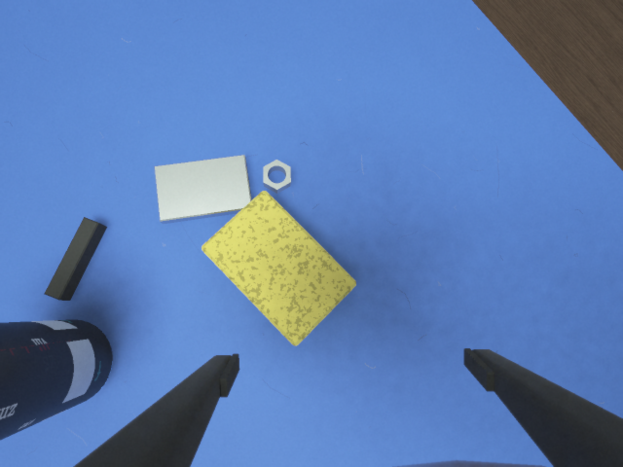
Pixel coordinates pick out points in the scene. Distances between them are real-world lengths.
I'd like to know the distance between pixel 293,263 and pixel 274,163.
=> ~8cm
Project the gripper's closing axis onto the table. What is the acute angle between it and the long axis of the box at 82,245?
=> ~67°
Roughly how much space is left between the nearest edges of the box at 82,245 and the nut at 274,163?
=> ~11cm
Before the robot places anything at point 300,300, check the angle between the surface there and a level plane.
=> ~0°
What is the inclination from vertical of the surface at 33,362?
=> ~0°
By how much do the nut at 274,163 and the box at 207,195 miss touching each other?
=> ~1cm
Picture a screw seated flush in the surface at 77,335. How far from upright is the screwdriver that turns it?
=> ~90°
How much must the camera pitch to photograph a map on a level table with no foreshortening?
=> ~11°
